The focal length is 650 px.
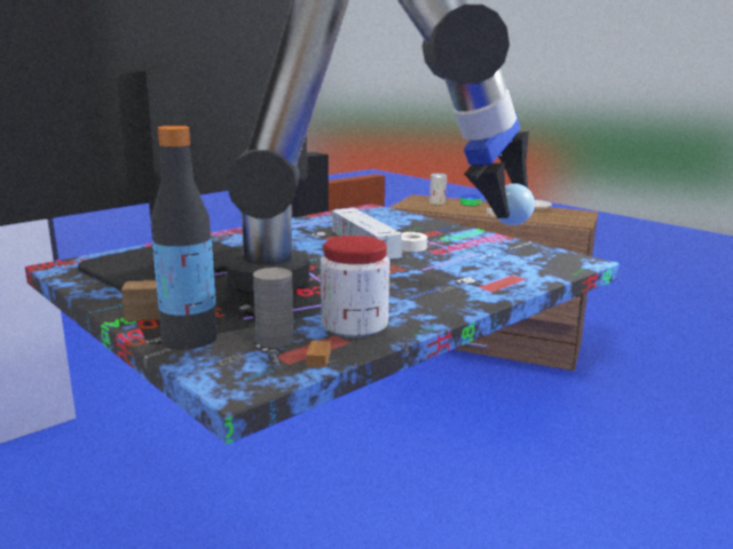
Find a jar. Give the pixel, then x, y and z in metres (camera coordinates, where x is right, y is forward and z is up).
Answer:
(354, 286), at (-0.013, 0.705, -0.013)

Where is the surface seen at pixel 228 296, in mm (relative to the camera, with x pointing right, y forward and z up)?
(-182, 850, -29)

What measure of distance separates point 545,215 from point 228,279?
187.6 centimetres

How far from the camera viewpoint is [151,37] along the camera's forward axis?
874mm

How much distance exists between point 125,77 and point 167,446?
1411 mm

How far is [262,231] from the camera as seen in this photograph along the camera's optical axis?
0.854 meters

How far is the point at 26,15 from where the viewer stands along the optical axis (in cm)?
75.7

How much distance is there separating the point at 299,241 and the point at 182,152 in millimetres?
476

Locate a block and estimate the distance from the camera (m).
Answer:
[317, 353], 0.659 m

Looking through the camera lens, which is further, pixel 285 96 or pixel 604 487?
pixel 604 487

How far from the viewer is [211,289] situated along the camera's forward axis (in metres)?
0.696

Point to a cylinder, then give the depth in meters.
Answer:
(273, 307), 0.686 meters

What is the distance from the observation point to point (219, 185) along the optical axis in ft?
3.303

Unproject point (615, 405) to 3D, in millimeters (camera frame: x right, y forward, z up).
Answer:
(874, 2266, -460)

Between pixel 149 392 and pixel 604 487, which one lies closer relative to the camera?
pixel 604 487

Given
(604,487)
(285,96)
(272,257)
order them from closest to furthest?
(285,96) < (272,257) < (604,487)

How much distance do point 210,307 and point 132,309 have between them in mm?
125

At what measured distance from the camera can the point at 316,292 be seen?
0.871 metres

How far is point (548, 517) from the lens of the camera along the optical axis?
170.1cm

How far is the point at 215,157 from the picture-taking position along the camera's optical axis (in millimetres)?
990
